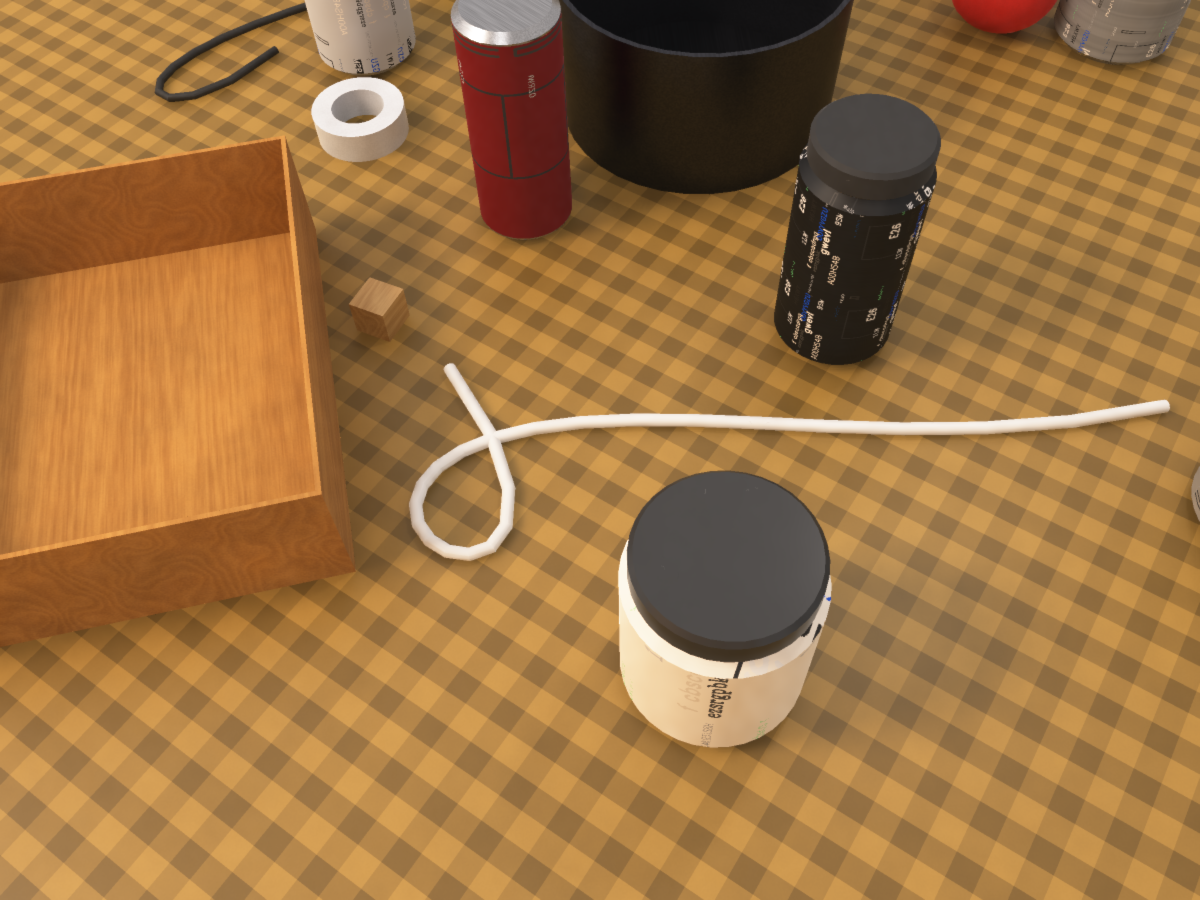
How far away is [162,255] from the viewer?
0.61 metres

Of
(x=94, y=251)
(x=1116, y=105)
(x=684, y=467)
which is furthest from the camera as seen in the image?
(x=1116, y=105)

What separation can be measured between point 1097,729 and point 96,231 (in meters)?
0.55

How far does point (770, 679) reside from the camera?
389 millimetres

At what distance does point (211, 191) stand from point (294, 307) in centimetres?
7.6

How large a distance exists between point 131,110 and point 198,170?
16.0 cm

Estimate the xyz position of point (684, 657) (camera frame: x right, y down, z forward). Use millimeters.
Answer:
(30, 74, 383)

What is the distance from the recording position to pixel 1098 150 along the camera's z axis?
64.6 centimetres

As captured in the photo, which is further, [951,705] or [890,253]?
[890,253]

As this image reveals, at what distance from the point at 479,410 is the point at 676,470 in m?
0.10

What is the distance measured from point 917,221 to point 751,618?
21.3 cm

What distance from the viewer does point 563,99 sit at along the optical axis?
0.55 m

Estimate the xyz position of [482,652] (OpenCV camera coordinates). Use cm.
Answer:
(-5.1, 8.9, 47.3)

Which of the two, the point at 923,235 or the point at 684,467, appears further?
the point at 923,235

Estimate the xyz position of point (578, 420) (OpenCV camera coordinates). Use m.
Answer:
(-0.011, -0.015, 0.535)

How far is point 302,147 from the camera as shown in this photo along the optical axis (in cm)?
66.3

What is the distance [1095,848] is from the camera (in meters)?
0.42

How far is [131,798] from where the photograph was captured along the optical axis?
1.445 feet

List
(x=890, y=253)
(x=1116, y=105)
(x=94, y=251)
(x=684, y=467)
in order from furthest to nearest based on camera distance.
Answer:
(x=1116, y=105), (x=94, y=251), (x=684, y=467), (x=890, y=253)

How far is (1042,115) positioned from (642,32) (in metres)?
0.26

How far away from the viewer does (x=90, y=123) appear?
680mm

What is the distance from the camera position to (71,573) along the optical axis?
0.45 meters

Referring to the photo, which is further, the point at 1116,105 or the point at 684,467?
the point at 1116,105
